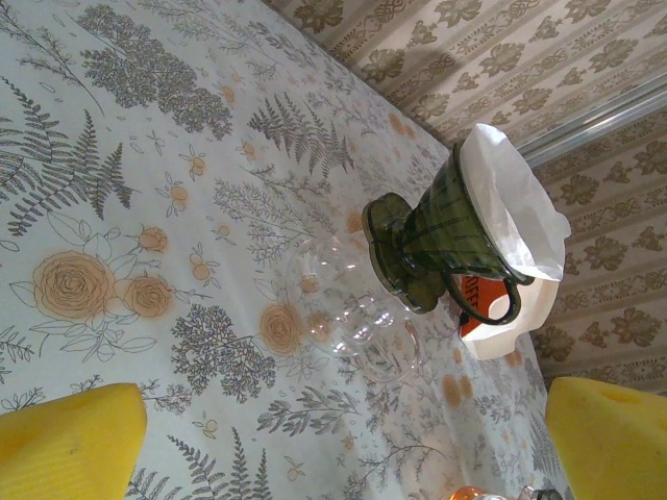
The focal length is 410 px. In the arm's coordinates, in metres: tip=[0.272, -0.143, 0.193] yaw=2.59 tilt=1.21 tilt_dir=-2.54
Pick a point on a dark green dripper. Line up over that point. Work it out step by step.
Dark green dripper: pixel (434, 242)
Where the gripper would land: (77, 459)
Gap right in the picture ≈ 0.133 m
Gap up in the picture ≈ 0.129 m
Picture right, in the arm's axes = (cos(yaw), sin(yaw)) = (cos(2.59), sin(2.59)) = (-0.852, 0.524)
Picture up, in the arm's axes = (-sin(yaw), cos(yaw)) = (-0.524, -0.852)
Move = gap right × picture right + gap up × picture up = 0.133 × (-0.852, 0.524) + 0.129 × (-0.524, -0.852) = (-0.181, -0.040) m
New position = tip + move = (0.272, -0.143) + (-0.181, -0.040) = (0.091, -0.183) m
Length of the move = √((-0.181)² + (-0.040)²) = 0.185 m
Already lined up (within 0.02 m)? 0.185 ≥ 0.02, so no
